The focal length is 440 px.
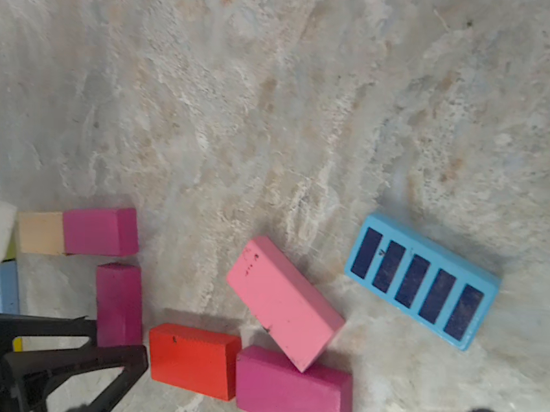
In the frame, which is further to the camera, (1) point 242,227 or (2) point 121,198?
(2) point 121,198

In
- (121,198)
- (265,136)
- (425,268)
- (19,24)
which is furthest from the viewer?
(19,24)

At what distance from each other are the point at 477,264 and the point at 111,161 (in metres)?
0.241

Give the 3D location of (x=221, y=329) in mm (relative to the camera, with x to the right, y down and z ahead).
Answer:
(-32, 68, 264)

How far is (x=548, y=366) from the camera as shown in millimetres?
173

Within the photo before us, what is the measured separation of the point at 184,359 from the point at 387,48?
7.69 inches

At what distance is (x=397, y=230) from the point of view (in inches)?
7.39

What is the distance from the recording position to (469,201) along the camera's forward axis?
184mm

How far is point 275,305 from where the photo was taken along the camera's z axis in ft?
0.733

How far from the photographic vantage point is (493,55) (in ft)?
0.568

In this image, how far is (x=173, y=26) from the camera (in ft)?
0.876

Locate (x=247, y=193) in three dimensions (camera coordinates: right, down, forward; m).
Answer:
(-0.015, -0.007, 0.246)

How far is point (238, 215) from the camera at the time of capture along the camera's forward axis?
0.822ft

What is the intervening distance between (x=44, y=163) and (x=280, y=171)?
22.1 cm

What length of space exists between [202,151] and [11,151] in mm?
216

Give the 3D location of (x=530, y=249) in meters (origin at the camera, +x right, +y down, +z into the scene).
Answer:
(0.102, 0.016, 0.173)

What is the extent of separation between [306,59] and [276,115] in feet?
0.103

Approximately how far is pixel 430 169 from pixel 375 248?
41 mm

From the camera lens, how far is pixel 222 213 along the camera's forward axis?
0.843 ft

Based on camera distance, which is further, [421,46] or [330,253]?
[330,253]

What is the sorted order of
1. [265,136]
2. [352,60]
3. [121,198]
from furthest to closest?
[121,198]
[265,136]
[352,60]

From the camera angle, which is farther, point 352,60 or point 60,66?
point 60,66

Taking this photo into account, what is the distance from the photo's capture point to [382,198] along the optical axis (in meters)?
0.204
